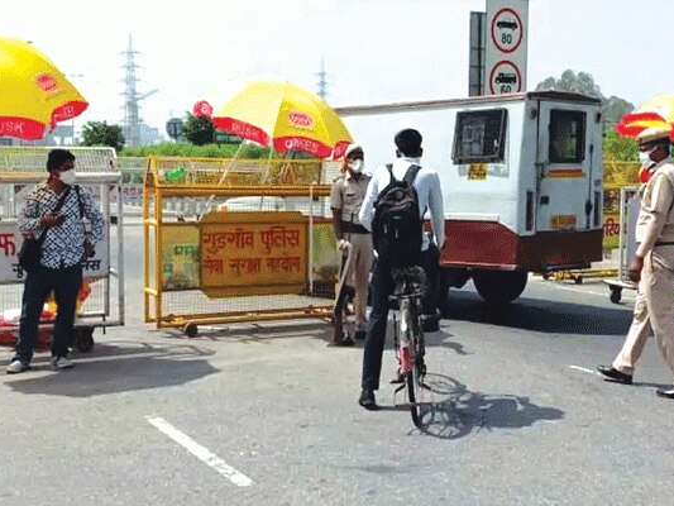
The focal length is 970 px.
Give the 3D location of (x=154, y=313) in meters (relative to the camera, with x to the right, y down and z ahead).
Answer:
(-1.91, 0.63, 10.21)

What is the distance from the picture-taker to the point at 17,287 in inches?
354

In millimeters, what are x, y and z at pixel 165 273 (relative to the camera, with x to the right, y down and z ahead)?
(-1686, 204, 9521)

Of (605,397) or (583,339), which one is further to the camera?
(583,339)

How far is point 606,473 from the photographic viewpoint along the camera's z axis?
5.40 metres

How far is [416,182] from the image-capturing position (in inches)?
261

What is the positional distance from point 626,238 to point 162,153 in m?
33.3

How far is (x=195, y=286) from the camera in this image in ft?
31.8

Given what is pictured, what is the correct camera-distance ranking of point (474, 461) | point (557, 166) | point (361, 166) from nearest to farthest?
point (474, 461)
point (361, 166)
point (557, 166)

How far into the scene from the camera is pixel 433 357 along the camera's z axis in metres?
8.59

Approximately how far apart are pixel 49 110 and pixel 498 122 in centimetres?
510

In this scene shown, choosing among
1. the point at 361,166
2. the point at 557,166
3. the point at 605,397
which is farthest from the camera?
the point at 557,166

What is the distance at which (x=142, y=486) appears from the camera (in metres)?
5.05

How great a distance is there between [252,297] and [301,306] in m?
0.59

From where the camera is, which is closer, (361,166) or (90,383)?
(90,383)

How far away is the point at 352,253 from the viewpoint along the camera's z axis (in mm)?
8997

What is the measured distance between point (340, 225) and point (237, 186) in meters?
1.22

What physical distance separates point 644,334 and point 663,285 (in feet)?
1.52

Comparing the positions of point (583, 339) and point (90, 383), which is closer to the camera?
point (90, 383)

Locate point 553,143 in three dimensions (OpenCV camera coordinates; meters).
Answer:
(2.41, -1.22, 10.91)

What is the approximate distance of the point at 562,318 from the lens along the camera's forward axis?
443 inches

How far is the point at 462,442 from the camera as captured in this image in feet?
19.6

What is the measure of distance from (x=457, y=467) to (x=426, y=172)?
211 centimetres
